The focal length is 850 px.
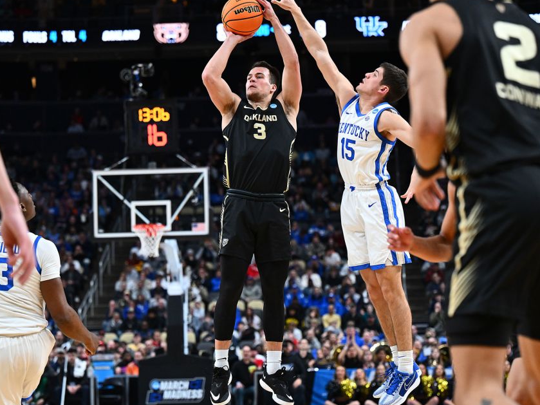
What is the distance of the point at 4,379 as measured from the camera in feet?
21.1

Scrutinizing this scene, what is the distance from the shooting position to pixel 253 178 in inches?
314

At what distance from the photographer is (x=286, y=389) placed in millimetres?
8141

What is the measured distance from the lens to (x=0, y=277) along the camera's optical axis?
6.60 metres

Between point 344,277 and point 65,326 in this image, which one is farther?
point 344,277

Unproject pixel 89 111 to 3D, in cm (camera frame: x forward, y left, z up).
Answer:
(3538, 744, 375)

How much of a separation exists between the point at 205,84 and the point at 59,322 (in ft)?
9.29

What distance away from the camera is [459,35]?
355 centimetres

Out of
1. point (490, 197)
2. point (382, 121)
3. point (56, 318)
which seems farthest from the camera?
point (382, 121)

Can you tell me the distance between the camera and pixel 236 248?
311 inches

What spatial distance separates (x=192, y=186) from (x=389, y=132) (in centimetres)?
976

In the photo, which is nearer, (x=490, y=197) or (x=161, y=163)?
(x=490, y=197)

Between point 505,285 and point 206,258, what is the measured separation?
22.6m

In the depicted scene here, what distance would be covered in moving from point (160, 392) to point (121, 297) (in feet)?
24.3

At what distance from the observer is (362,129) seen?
26.4 ft

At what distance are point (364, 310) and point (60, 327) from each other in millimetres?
15557

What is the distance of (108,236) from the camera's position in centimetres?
1711

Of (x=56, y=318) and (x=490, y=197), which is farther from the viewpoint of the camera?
(x=56, y=318)

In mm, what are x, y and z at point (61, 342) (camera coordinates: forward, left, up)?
(21932, 5349, -3587)

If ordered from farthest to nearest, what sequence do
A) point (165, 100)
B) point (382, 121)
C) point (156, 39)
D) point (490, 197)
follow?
point (156, 39)
point (165, 100)
point (382, 121)
point (490, 197)

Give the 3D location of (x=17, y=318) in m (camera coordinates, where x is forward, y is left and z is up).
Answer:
(6.57, 1.94, -0.89)

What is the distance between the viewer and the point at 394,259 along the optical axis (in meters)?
7.98

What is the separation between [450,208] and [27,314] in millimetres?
3519
